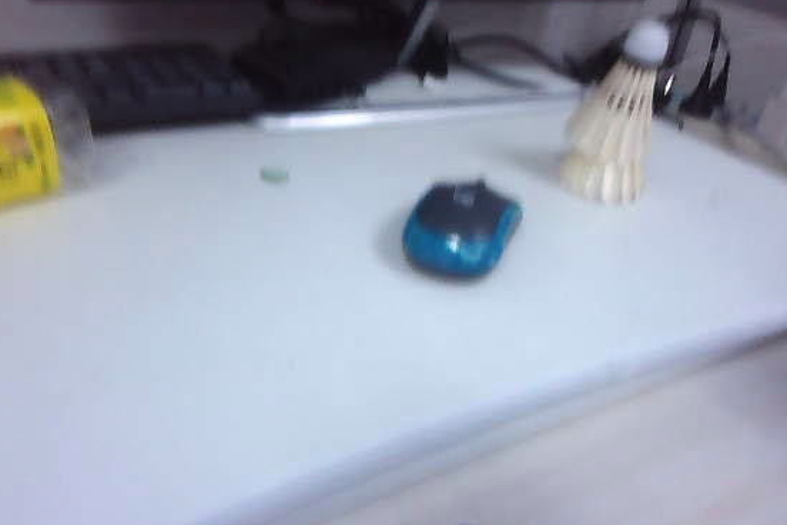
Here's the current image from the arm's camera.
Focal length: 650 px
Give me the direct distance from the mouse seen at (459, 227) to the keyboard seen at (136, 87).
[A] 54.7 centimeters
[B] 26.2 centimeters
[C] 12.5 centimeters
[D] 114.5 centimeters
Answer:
[B] 26.2 centimeters
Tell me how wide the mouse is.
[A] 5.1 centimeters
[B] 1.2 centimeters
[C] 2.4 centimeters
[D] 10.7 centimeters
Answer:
[A] 5.1 centimeters
